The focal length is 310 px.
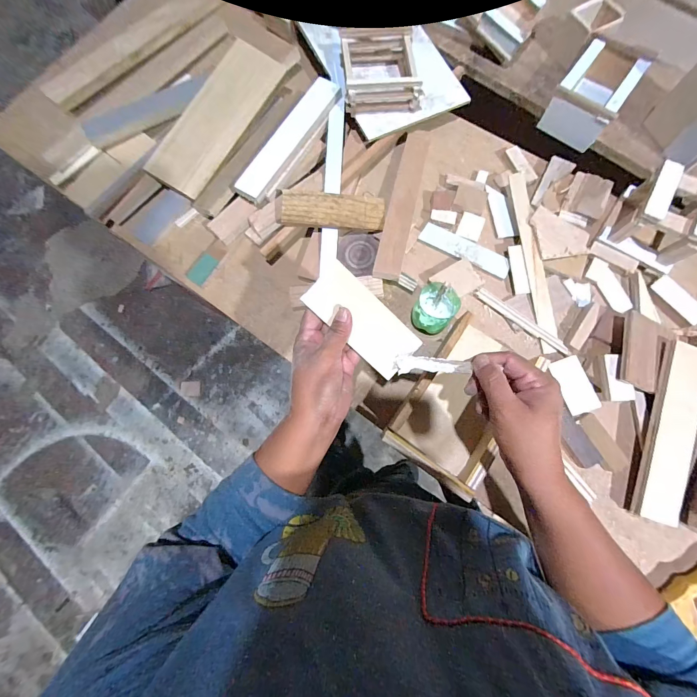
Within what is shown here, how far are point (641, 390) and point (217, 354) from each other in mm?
1226

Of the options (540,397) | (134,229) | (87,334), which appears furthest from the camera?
(87,334)

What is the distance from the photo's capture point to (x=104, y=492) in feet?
3.779

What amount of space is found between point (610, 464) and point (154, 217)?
2.567 feet

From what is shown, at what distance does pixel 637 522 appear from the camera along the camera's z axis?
411 millimetres

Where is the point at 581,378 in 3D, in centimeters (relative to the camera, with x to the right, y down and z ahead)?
(32.9, 4.2, 44.3)

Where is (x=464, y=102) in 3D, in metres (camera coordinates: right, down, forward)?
(0.196, -0.418, 0.531)

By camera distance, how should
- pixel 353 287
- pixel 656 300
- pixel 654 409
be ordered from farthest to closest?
pixel 656 300 → pixel 654 409 → pixel 353 287

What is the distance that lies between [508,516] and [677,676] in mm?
193

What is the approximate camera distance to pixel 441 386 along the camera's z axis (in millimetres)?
453

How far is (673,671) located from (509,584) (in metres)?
0.128

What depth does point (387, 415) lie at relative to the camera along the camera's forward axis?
0.457 metres

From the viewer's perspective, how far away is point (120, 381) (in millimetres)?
1199

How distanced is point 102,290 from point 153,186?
3.217 feet

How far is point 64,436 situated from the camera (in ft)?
3.773

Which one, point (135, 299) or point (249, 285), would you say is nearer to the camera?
point (249, 285)

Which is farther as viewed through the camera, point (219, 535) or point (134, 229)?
point (134, 229)

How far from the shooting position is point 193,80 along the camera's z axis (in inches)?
22.83

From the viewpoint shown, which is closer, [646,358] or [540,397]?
[540,397]

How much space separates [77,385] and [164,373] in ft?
1.002

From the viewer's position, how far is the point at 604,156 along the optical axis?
20.78 inches

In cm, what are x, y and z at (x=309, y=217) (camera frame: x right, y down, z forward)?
(-5.9, -20.1, 47.8)

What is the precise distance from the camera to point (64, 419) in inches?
45.29
